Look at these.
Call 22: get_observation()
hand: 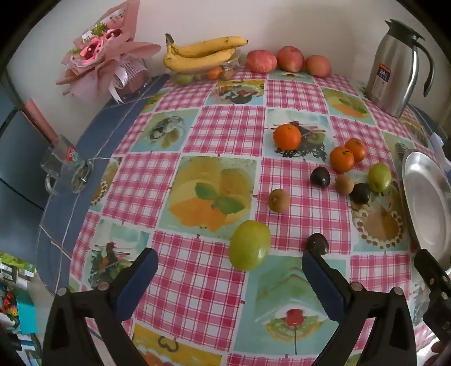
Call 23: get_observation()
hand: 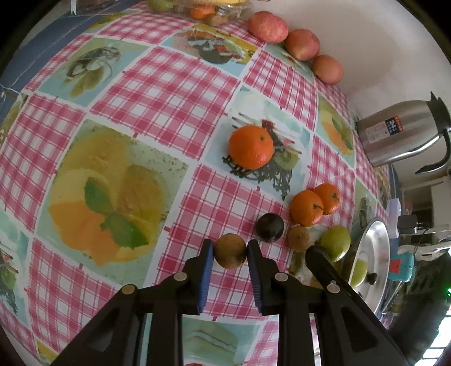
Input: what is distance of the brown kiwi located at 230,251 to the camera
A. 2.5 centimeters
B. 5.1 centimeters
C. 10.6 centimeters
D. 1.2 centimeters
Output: C. 10.6 centimeters
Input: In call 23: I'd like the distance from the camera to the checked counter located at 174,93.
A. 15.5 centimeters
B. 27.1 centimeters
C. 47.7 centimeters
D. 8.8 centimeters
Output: A. 15.5 centimeters
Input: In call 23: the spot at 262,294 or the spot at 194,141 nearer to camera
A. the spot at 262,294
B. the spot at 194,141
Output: A. the spot at 262,294
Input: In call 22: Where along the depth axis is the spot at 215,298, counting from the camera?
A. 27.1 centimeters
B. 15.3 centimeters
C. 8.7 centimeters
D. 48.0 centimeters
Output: B. 15.3 centimeters
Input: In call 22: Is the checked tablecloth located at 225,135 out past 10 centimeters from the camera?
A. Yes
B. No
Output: A. Yes
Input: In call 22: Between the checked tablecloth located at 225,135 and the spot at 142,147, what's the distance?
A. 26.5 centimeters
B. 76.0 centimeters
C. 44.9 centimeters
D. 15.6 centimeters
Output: D. 15.6 centimeters
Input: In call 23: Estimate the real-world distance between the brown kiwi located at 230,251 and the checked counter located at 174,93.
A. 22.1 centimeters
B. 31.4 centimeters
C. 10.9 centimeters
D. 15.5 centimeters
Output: D. 15.5 centimeters
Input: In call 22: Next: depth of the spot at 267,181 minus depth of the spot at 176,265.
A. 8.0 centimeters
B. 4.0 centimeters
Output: B. 4.0 centimeters
